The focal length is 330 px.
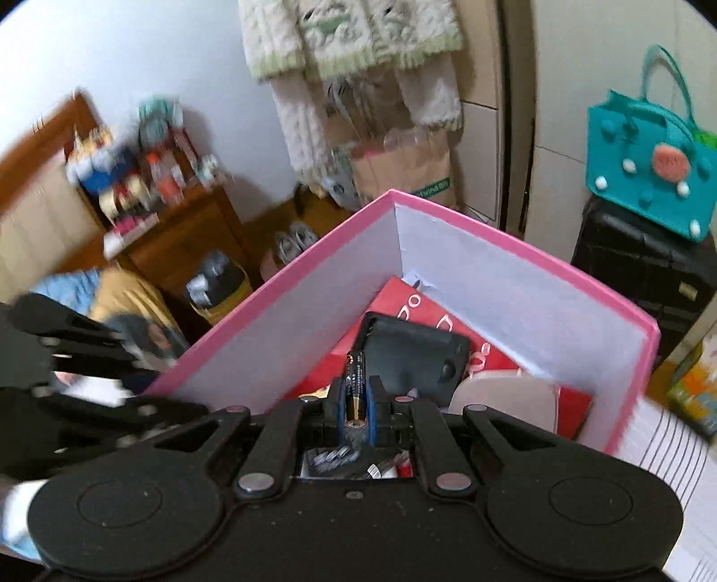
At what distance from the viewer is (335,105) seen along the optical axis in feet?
3.884

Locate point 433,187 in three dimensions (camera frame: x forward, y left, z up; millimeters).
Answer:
(1001, -253, 395)

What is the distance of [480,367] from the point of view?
0.237m

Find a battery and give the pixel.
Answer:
[355, 385]

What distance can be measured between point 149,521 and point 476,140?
1.209 meters

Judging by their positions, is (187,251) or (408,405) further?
(187,251)

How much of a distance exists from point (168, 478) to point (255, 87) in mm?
1452

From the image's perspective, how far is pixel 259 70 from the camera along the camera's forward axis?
0.596 m

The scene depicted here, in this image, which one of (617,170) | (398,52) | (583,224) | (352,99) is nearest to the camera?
(617,170)

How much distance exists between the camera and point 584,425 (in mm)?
177

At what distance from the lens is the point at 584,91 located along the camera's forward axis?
19.80 inches

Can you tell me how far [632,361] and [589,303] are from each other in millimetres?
45

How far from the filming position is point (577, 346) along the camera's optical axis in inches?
7.37

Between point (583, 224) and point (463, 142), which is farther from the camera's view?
point (463, 142)

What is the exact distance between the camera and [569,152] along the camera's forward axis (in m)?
0.653

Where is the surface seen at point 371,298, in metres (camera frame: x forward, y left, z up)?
(0.286, -0.015, 0.011)

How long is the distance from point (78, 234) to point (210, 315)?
24.56 inches

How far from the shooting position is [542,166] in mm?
752
